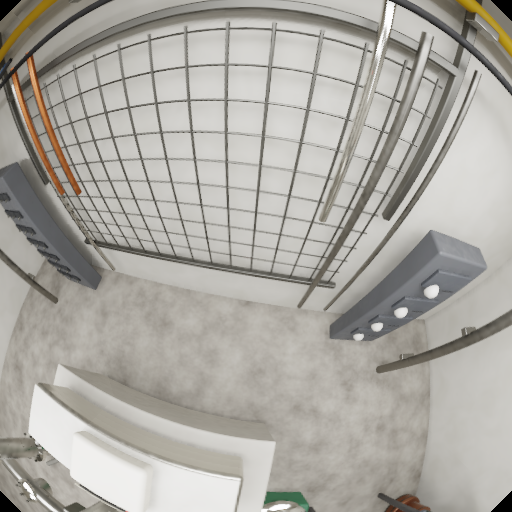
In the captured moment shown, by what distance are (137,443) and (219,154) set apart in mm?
1648

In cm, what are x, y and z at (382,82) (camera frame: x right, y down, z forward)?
(50.7, -69.5, 52.1)

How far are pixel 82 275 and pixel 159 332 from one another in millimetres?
1237

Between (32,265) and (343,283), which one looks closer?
(343,283)

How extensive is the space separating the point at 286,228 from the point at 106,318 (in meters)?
2.391

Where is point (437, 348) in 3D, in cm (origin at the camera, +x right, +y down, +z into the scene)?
(149.8, 76.4, 114.3)

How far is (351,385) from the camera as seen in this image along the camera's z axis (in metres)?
1.847

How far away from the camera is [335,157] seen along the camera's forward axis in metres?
0.801

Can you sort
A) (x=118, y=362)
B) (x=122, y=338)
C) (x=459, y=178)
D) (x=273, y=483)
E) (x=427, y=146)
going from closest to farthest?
(x=427, y=146), (x=459, y=178), (x=273, y=483), (x=118, y=362), (x=122, y=338)

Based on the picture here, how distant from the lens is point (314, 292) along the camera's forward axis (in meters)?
1.992

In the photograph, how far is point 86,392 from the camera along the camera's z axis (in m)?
1.004

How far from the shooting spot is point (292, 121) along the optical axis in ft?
2.526

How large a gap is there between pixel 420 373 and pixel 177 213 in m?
3.336

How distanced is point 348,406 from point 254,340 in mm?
1323

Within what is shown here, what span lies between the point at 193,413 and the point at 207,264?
1401 millimetres

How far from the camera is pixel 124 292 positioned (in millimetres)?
2298

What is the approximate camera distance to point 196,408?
1651 millimetres

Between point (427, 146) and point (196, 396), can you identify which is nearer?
point (427, 146)

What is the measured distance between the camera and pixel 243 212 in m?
1.276

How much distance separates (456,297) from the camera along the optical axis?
170.6cm

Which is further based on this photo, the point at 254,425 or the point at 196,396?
the point at 196,396

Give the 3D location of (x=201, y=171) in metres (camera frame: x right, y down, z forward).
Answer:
(-0.299, -0.464, 1.059)

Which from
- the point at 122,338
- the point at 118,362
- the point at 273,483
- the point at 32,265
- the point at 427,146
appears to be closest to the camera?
the point at 427,146
